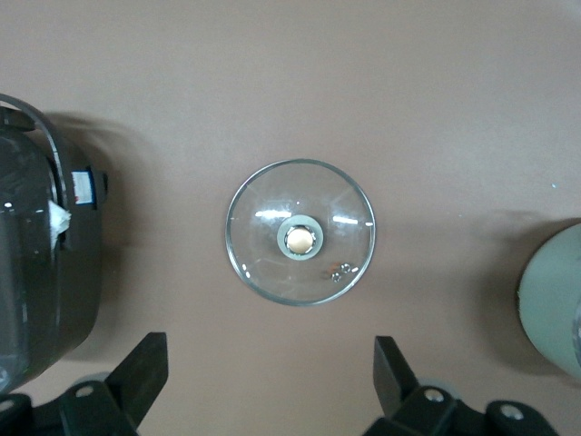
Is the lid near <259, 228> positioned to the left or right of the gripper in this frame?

Left

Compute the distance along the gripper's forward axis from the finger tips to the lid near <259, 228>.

41.2 centimeters

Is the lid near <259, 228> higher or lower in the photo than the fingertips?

Higher

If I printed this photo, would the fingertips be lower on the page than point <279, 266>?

Yes

